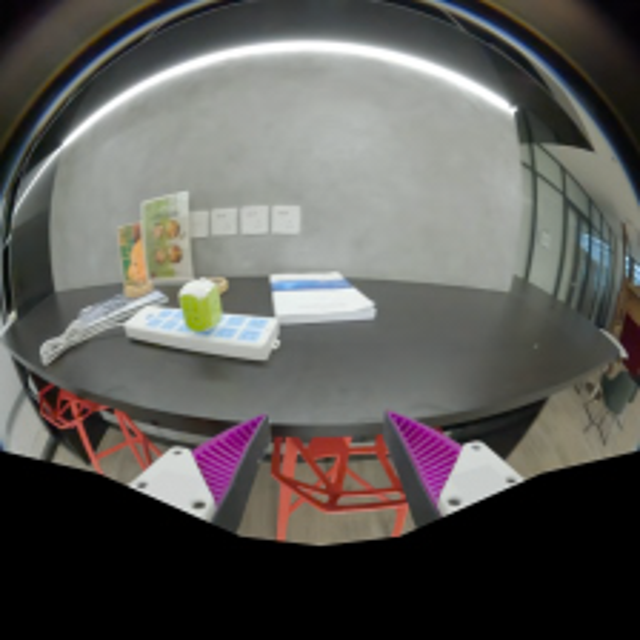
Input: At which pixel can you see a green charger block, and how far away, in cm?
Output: column 201, row 301, 34.5 cm
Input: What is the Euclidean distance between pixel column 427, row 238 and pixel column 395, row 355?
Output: Around 55.8 cm, point to point.
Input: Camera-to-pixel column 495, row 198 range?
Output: Estimated at 70.9 cm.
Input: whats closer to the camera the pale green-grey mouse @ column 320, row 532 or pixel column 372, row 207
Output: This photo doesn't show any pale green-grey mouse.
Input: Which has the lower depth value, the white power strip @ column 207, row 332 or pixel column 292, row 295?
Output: The closer one is the white power strip @ column 207, row 332.
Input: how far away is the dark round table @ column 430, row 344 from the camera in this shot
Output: Somewhere near 44.7 cm.
